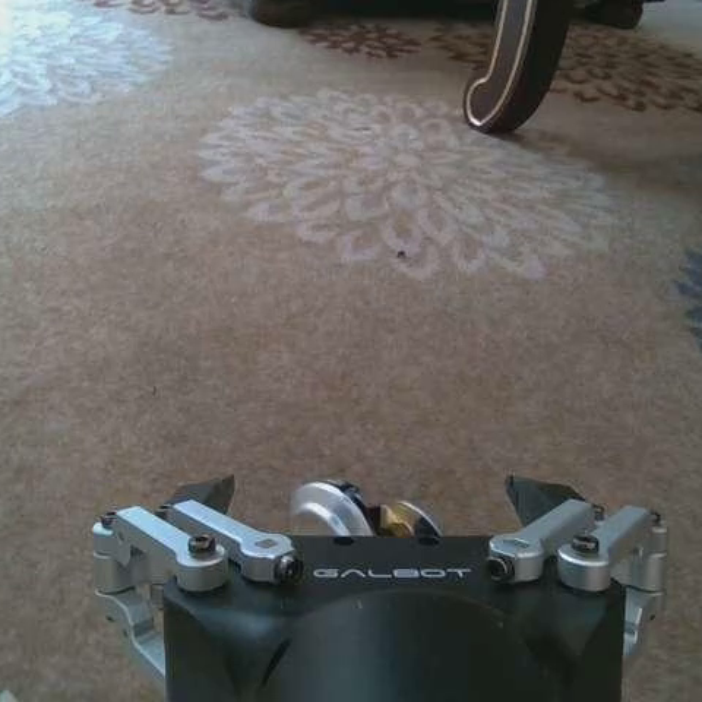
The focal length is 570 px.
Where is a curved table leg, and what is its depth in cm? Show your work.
Pixel: (505, 95)
Opposite edges: (488, 50), (552, 75)
Size in pixels = sqrt((552 - 488)^2 + (75 - 50)^2) = 69 px
Physical size: about 8.1 cm
Distance = focal length * physical size / size in pixels = 570 * 8.1 / 69 = 66.9 cm
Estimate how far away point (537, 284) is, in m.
0.47
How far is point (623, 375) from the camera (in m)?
0.40
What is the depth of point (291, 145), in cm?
62.7
